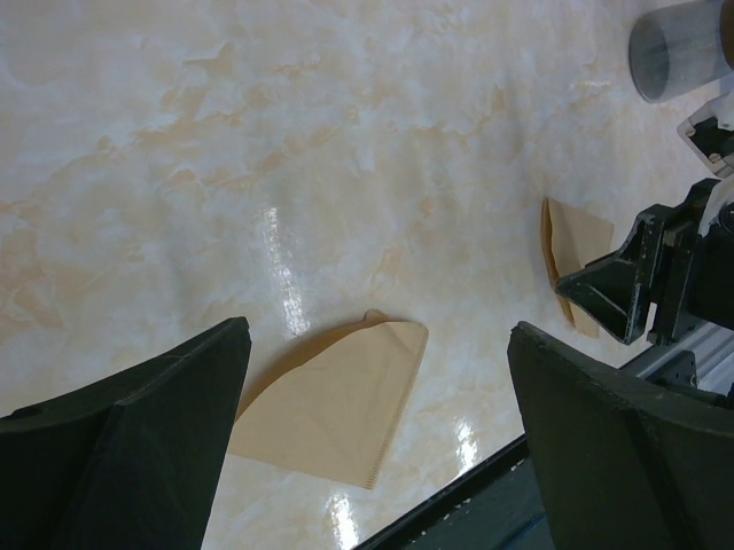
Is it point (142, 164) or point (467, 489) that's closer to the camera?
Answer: Point (142, 164)
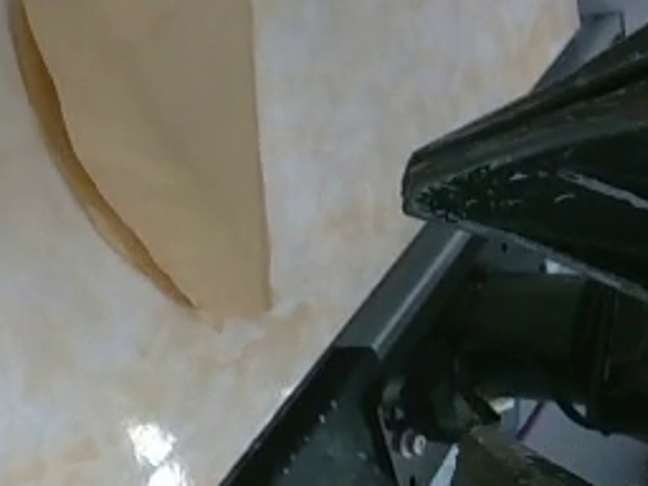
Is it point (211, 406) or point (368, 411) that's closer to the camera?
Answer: Point (211, 406)
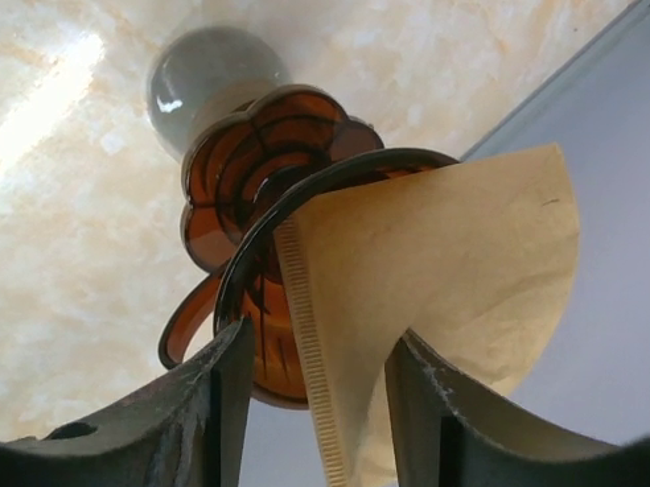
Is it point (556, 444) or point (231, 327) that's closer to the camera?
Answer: Point (556, 444)
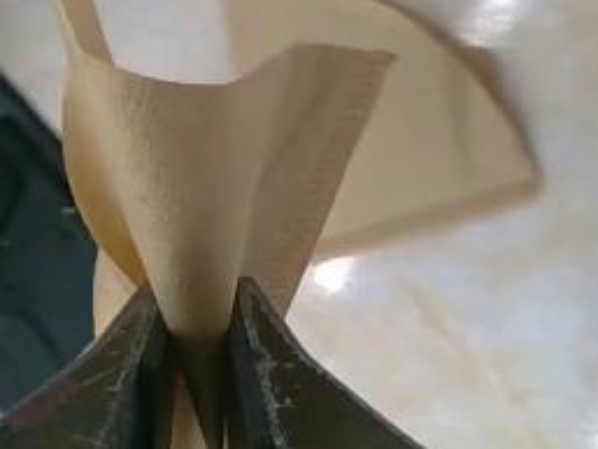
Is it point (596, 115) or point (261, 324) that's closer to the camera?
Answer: Point (261, 324)
